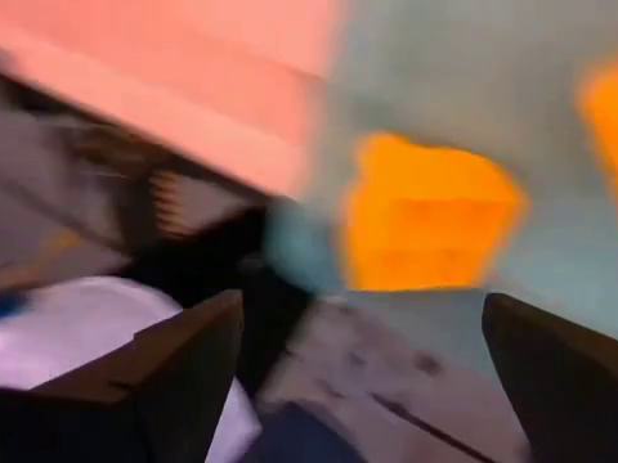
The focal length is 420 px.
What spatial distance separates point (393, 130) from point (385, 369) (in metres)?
1.30

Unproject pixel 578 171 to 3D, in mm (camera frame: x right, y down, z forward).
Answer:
(128, -28, 190)

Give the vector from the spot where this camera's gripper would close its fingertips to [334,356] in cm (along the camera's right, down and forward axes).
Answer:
(7.7, 43.7, 139.8)

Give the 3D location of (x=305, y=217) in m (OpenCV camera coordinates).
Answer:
(-0.002, -0.010, 0.306)

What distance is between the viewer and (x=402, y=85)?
0.21 metres

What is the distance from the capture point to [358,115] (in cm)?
23.4

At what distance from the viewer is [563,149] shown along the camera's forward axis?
7.43 inches

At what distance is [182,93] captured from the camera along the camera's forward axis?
294 millimetres

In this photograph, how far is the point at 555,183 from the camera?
0.652ft

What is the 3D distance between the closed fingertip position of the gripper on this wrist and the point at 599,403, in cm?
5.4

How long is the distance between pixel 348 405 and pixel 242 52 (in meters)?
1.61

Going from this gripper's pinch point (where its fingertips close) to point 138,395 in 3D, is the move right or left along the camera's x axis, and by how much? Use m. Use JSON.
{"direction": "left", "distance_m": 0.039}

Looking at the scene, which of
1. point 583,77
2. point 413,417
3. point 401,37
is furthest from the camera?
point 413,417

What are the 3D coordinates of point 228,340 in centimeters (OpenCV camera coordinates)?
(-1.8, 2.4, 9.3)

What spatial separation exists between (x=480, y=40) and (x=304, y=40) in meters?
0.09

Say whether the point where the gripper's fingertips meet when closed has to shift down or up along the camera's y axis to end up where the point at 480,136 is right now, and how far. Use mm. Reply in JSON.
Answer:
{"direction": "up", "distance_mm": 67}

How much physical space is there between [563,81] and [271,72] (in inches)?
6.07

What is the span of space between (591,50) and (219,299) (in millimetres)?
175

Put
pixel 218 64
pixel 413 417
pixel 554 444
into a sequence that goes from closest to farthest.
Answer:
pixel 554 444 < pixel 218 64 < pixel 413 417

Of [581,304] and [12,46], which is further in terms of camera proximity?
[12,46]

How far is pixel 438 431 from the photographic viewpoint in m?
1.46

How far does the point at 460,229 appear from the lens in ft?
0.66

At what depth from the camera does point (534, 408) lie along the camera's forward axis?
0.269 ft

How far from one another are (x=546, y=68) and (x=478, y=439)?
4.927 feet

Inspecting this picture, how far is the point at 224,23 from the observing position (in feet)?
0.80

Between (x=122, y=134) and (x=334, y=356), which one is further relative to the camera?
(x=334, y=356)

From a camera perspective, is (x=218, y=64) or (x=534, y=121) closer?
(x=534, y=121)
